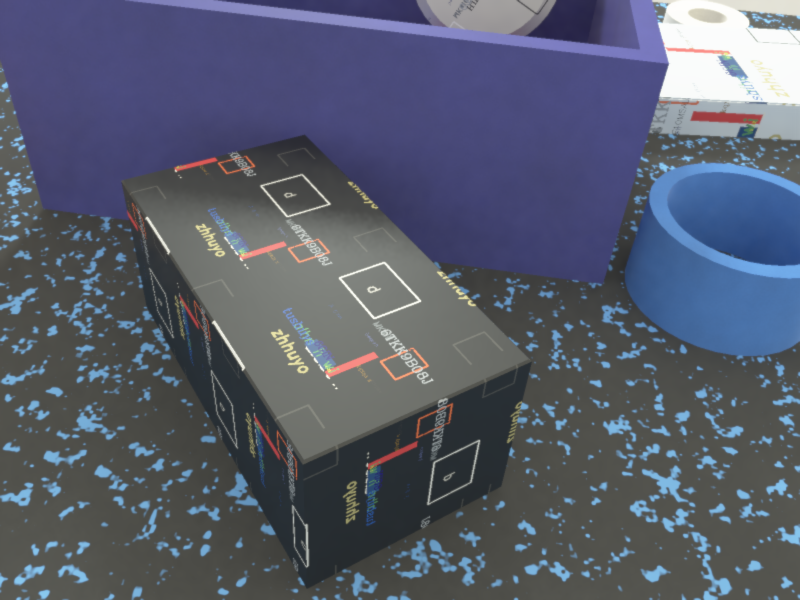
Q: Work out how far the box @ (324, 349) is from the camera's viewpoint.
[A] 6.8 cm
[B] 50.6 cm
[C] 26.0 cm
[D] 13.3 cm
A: C
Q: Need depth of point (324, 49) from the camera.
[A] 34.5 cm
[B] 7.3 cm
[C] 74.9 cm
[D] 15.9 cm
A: A
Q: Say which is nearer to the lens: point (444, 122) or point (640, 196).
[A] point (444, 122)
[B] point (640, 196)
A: A
